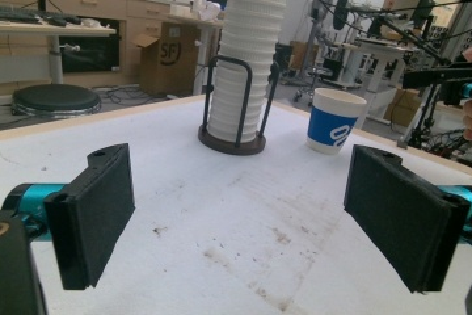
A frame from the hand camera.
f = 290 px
gripper aperture needed for the cup located at column 337, row 108? Give it in millimetres. A rough figure will do. Just the number.
Answer:
65
how long is the thing, the cup located at column 337, row 108
Give it in millimetres. A rough figure will do. Just the number.
Answer:
103
What's the depth to the cup located at column 337, row 108? Give it in millimetres. A rough figure will do. Just the number.
Answer:
424
